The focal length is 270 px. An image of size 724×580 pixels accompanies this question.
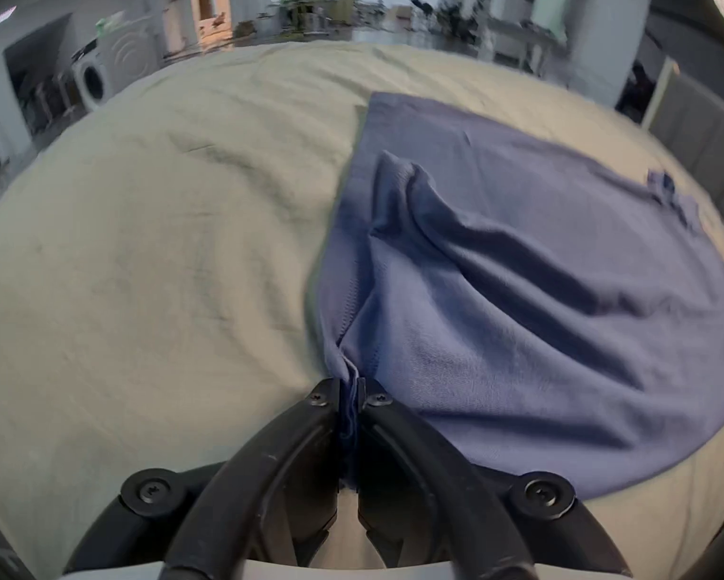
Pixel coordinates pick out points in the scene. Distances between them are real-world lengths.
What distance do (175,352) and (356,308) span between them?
0.289 feet

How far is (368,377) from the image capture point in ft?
0.366

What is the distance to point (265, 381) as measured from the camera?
101mm

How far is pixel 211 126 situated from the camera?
215mm

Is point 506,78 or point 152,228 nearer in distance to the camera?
point 152,228

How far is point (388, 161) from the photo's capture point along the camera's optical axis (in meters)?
0.161

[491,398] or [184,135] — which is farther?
[184,135]

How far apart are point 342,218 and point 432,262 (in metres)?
0.056

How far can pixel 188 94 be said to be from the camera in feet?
0.965

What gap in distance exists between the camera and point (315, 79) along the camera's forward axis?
0.295m

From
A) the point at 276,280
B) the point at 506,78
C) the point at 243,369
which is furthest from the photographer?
the point at 506,78

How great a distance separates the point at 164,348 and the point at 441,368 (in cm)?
12.7

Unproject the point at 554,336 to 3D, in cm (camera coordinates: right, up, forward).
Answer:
(10.5, -2.8, 12.4)

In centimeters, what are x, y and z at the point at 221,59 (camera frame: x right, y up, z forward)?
(-36.5, 59.3, 46.2)

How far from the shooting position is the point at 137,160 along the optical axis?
18.9 cm

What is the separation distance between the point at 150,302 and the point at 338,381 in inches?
4.19

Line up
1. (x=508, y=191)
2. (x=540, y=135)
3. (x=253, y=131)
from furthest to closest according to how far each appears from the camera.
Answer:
(x=540, y=135), (x=253, y=131), (x=508, y=191)

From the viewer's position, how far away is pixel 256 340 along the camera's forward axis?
4.31 inches

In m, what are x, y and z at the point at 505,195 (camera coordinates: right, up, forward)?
(0.103, 0.064, 0.167)

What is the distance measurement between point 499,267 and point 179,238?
186 millimetres

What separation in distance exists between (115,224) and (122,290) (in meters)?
0.072

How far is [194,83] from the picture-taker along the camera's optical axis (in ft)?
1.093
